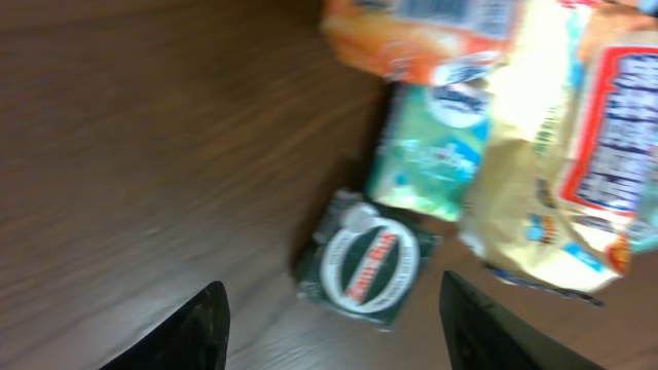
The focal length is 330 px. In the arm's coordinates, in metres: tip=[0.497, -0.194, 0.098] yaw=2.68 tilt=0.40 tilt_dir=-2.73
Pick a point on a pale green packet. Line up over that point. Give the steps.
Pale green packet: at (429, 154)
Going straight down, the gripper lands at: (280, 223)
Offset right in the image: about 0.075 m
Offset up in the image: about 0.041 m
Image right, in the arm's axes = (cos(yaw), sin(yaw)) = (cos(2.68), sin(2.68)) = (-0.895, 0.445)
Image up, in the arm's axes = (-sin(yaw), cos(yaw)) = (-0.445, -0.895)
Move = offset right * image right + offset up * image up = 0.075 * (-0.895, 0.445) + 0.041 * (-0.445, -0.895) = (-0.085, -0.003) m
Goal = tip + move = (0.497, -0.194) + (-0.085, -0.003) = (0.412, -0.197) m
Distance to move = sqrt((-0.085)^2 + (-0.003)^2) = 0.085 m
Lined up to begin with (within 0.02 m)? 0.085 >= 0.02, so no
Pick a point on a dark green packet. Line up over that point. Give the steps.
Dark green packet: at (366, 262)
Going straight down, the gripper lands at: (280, 223)
Offset right in the image: about 0.044 m
Offset up in the image: about -0.018 m
Image right, in the arm's axes = (cos(yaw), sin(yaw)) = (cos(2.68), sin(2.68)) = (-0.895, 0.445)
Image up, in the arm's axes = (-sin(yaw), cos(yaw)) = (-0.445, -0.895)
Move = offset right * image right + offset up * image up = 0.044 * (-0.895, 0.445) + (-0.018) * (-0.445, -0.895) = (-0.031, 0.036) m
Goal = tip + move = (0.497, -0.194) + (-0.031, 0.036) = (0.466, -0.158) m
Distance to move = sqrt((-0.031)^2 + 0.036^2) = 0.048 m
Lined up to begin with (within 0.02 m)? 0.048 >= 0.02, so no
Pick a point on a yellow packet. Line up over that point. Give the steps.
Yellow packet: at (576, 134)
Going straight down, the gripper lands at: (280, 223)
Offset right in the image: about 0.142 m
Offset up in the image: about 0.051 m
Image right, in the arm's axes = (cos(yaw), sin(yaw)) = (cos(2.68), sin(2.68)) = (-0.895, 0.445)
Image up, in the arm's axes = (-sin(yaw), cos(yaw)) = (-0.445, -0.895)
Move = offset right * image right + offset up * image up = 0.142 * (-0.895, 0.445) + 0.051 * (-0.445, -0.895) = (-0.150, 0.018) m
Goal = tip + move = (0.497, -0.194) + (-0.150, 0.018) = (0.347, -0.176) m
Distance to move = sqrt((-0.150)^2 + 0.018^2) = 0.151 m
Lined up to begin with (within 0.02 m)? 0.151 >= 0.02, so no
